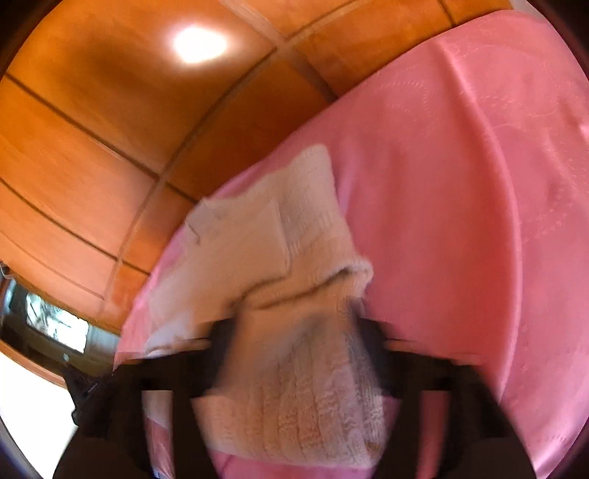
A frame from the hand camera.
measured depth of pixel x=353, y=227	0.208 m
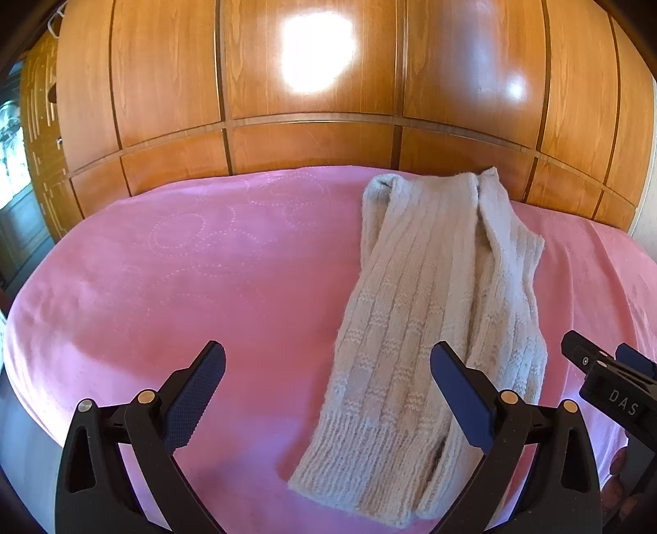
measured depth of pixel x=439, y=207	0.324 m
